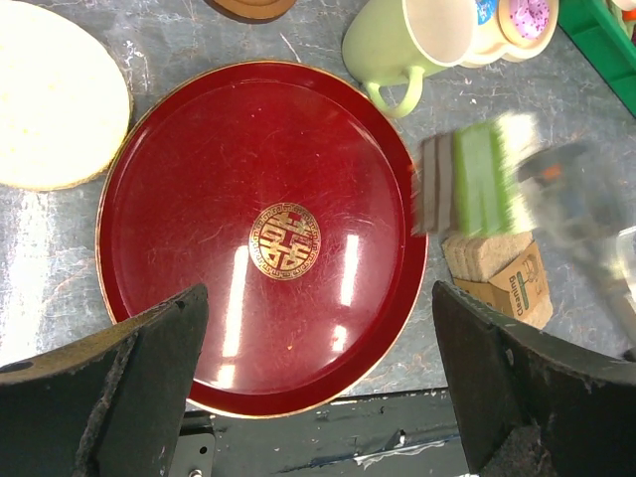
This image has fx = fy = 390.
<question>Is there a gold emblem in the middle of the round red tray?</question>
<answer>Yes, there is a gold emblem in its center.</answer>
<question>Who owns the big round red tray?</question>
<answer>I can't tell from the photo who owns it.</answer>
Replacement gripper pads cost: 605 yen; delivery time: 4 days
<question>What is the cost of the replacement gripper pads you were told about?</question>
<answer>The replacement gripper pads cost 605 yen.</answer>
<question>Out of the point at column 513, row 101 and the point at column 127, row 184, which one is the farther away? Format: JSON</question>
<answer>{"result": "point at column 513, row 101"}</answer>
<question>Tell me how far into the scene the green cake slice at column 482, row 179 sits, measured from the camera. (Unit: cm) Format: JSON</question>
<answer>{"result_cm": 22.3}</answer>
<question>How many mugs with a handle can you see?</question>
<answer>One mug.</answer>
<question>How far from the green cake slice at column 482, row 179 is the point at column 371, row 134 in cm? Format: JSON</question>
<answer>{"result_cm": 18.7}</answer>
